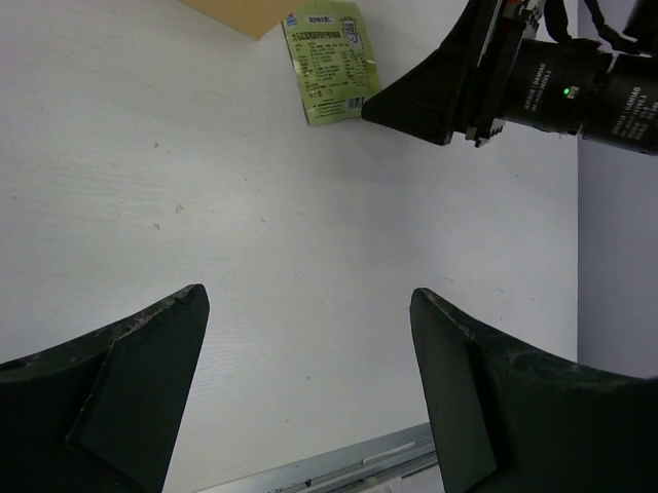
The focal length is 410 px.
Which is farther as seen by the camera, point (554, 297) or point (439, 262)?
point (554, 297)

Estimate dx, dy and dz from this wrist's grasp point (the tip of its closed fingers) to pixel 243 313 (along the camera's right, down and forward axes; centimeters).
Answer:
(-5.4, 3.2, 16.0)

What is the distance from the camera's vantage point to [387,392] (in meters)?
0.398

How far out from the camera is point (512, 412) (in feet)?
0.224

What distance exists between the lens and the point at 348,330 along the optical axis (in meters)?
0.371

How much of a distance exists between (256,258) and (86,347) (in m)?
0.229

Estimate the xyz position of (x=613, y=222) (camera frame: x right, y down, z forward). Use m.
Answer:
(0.490, -0.047, 0.670)

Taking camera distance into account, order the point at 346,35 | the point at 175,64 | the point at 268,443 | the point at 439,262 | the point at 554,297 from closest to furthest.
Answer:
the point at 175,64
the point at 268,443
the point at 346,35
the point at 439,262
the point at 554,297

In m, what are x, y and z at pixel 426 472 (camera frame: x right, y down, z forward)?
(0.112, 0.238, 0.427)

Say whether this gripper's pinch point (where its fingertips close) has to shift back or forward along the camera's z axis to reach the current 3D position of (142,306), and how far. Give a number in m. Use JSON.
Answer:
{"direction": "forward", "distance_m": 0.118}

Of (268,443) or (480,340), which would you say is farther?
(268,443)

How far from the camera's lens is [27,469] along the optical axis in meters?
0.065

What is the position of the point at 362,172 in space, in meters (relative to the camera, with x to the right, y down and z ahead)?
(0.039, -0.074, 0.382)

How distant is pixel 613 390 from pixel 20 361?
3.96 inches

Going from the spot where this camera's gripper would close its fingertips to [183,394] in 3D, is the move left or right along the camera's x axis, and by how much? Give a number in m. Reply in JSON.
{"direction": "left", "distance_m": 0.039}

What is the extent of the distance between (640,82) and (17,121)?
1.199 ft

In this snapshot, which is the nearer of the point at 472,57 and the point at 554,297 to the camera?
the point at 472,57

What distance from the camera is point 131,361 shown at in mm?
94

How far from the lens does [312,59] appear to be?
0.345m

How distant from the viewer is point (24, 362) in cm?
8.0

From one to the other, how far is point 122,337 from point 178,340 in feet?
0.099

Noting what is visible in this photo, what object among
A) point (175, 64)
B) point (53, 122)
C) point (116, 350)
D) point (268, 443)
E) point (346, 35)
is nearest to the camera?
point (116, 350)

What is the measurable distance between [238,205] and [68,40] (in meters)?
0.146

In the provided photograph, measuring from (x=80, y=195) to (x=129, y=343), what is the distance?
19.5 centimetres

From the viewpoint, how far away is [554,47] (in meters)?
0.260

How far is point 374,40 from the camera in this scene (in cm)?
39.4

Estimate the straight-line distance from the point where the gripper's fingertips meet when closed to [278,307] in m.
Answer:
0.183
